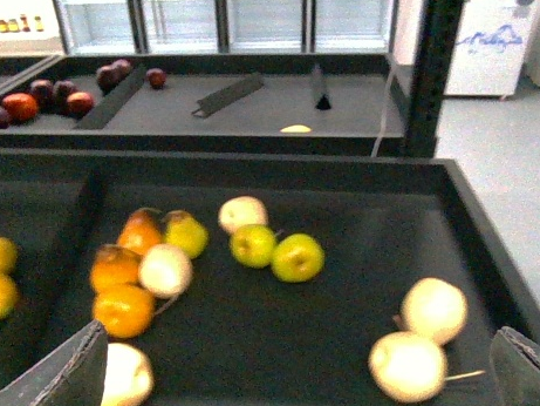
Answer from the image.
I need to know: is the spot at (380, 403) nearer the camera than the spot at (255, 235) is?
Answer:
Yes
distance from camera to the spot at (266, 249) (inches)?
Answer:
29.6 inches
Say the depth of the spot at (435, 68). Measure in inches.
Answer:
33.8 inches
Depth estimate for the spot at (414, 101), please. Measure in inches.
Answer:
35.3 inches
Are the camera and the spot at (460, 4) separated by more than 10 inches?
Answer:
Yes
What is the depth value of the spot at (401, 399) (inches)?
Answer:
20.9 inches
